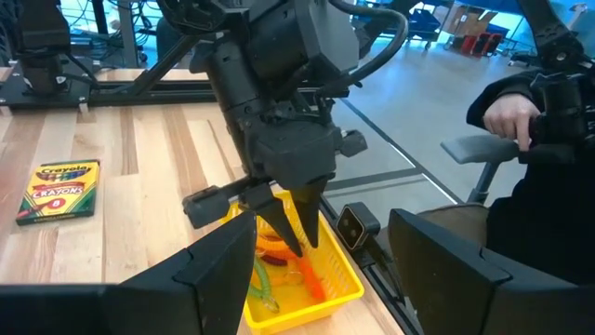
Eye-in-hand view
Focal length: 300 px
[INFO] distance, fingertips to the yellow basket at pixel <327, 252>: 23.6 cm
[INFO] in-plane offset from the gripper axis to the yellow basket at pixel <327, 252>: right: 2.0 cm, down: 14.4 cm
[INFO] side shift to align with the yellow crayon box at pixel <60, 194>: left: 30.8 cm
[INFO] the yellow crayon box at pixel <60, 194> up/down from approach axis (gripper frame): down: 10.0 cm
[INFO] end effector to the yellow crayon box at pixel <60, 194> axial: 24.0 cm
